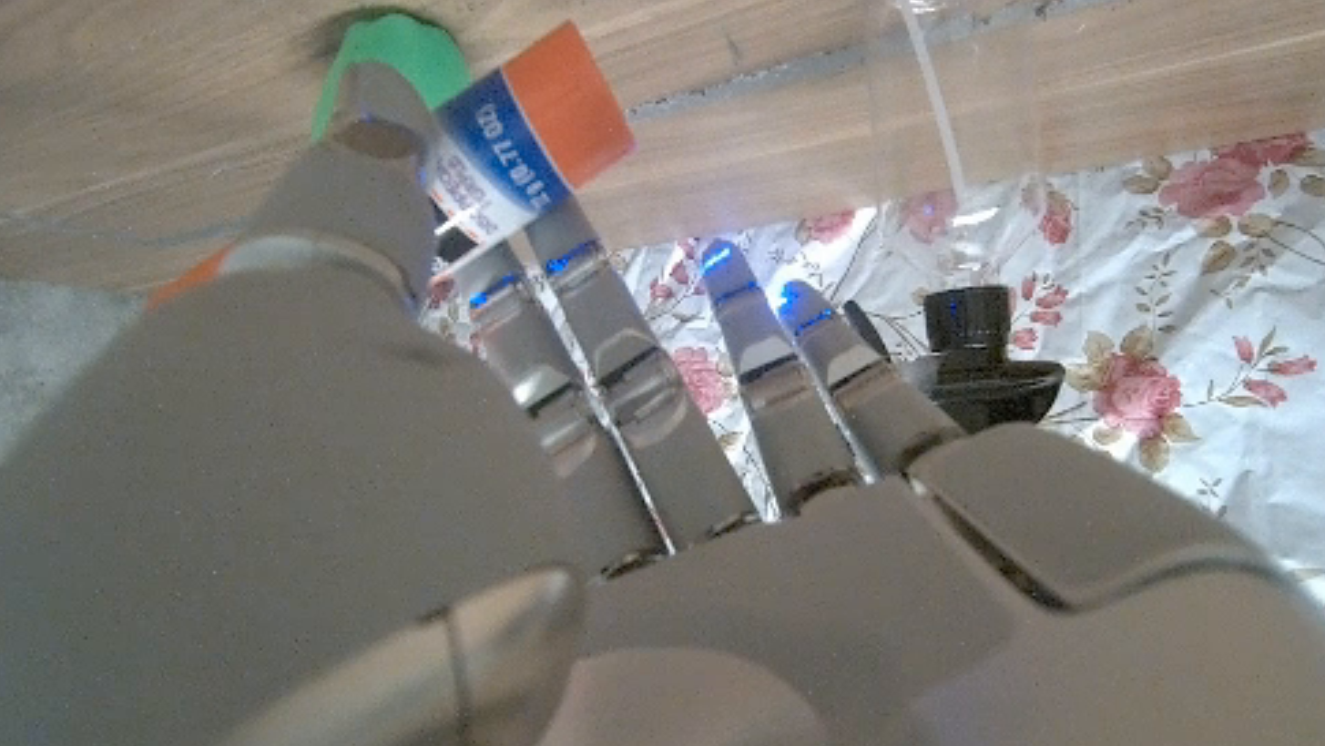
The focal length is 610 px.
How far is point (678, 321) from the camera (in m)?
0.624
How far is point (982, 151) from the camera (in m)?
0.241
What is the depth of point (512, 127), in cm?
12.2
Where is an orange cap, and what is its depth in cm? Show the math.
Pixel: (572, 110)
Endpoints: (533, 126), (607, 86)
Size in the image = sqrt((607 - 533)^2 + (126 - 86)^2) = 84 px
Physical size: about 1.7 cm
Distance = focal length * physical size / size in the image = 610 * 1.7 / 84 = 12.3 cm
